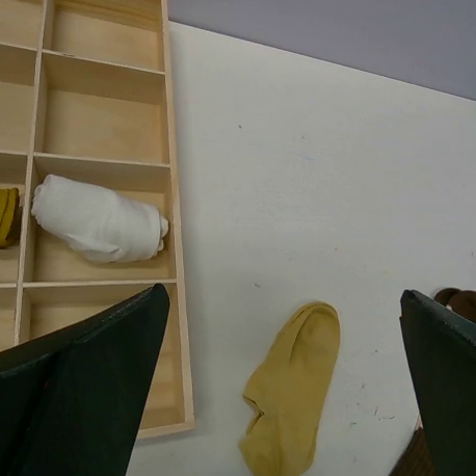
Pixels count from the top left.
Q1. Looking at this photo, what's the depth of the mustard sock located at <287, 387>? Report lengths in cm. Digits only.
A1. 36.9

Q2. Could you tell me the width of the white roll located at <107, 226>? Report lengths in cm. Digits only.
A2. 5.8

